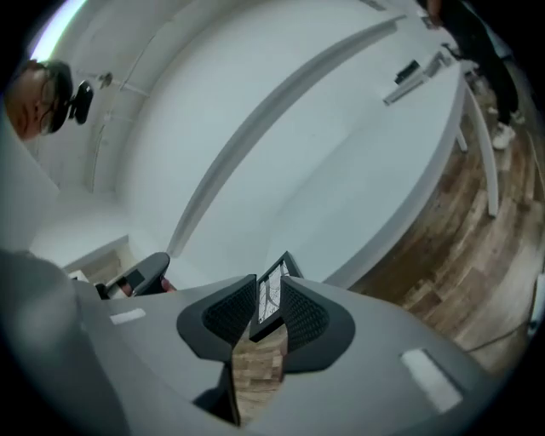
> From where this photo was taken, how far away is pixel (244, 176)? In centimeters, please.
107.5 cm
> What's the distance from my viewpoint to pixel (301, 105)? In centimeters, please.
82.9 cm
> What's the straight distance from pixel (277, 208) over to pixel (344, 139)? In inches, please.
31.9 in
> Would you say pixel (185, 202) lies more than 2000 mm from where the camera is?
no
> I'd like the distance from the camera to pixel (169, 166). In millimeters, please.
1020 mm
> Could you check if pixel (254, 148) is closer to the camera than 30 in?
no
